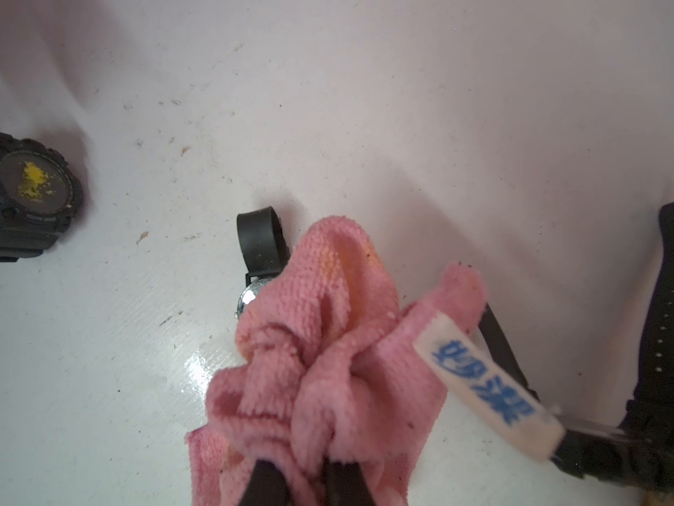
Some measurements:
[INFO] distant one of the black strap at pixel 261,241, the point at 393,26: The point at 393,26.
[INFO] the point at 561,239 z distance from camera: 184mm.
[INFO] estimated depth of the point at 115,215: 180mm.
